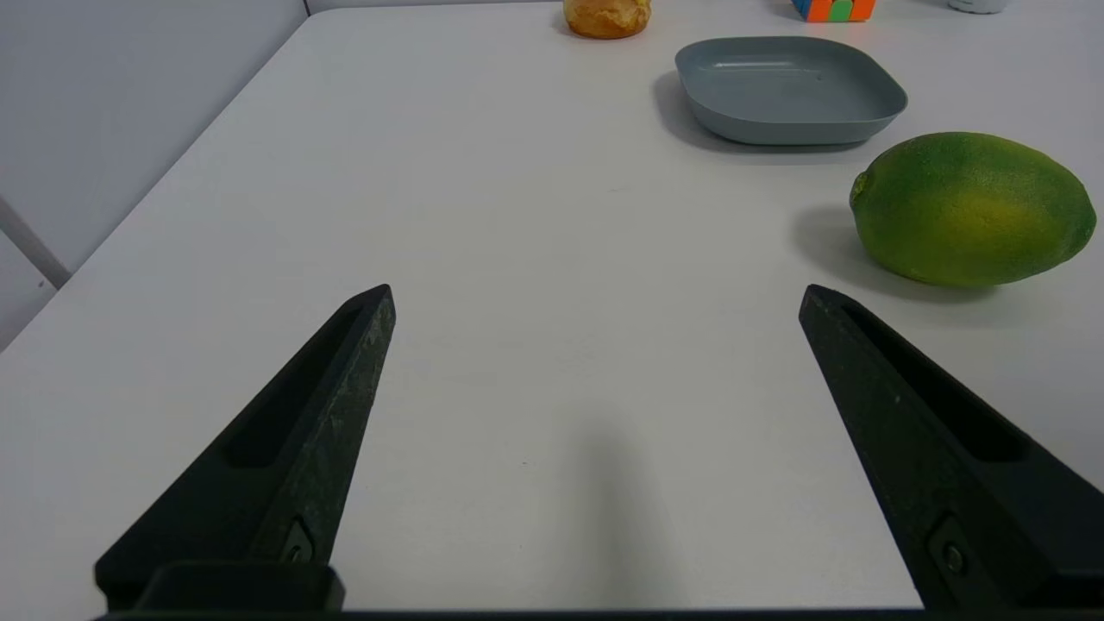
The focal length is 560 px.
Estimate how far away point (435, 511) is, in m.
0.181
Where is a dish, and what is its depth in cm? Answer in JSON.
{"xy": [787, 90], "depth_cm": 38.6}
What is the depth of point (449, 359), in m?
0.227
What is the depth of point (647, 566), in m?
0.166
